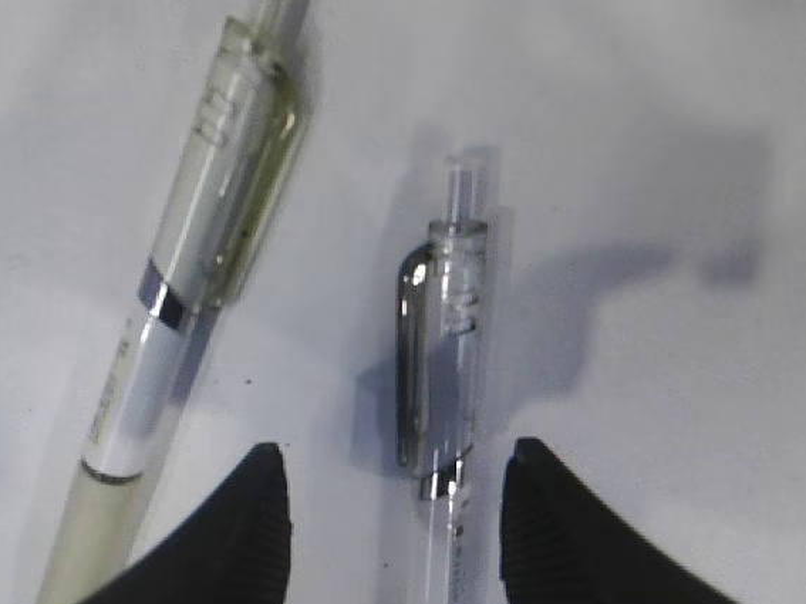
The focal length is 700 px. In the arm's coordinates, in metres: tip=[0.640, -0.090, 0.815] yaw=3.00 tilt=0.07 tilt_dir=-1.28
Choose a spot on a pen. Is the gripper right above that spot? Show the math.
Pen: at (441, 276)
Spot straight below the gripper: (392, 424)
Gap right in the picture ≈ 0.008 m
Gap up in the picture ≈ 0.029 m
Picture right, in the arm's axes = (cos(yaw), sin(yaw)) = (cos(3.00), sin(3.00)) = (-0.990, 0.141)
Picture up, in the arm's axes = (-sin(yaw), cos(yaw)) = (-0.141, -0.990)
Move = gap right × picture right + gap up × picture up = 0.008 × (-0.990, 0.141) + 0.029 × (-0.141, -0.990) = (-0.012, -0.028) m
Target = tip + move = (0.640, -0.090) + (-0.012, -0.028) = (0.628, -0.118) m
Length of the move = √((-0.012)² + (-0.028)²) = 0.030 m
Lined up (within 0.02 m)? 0.030 ≥ 0.02, so no
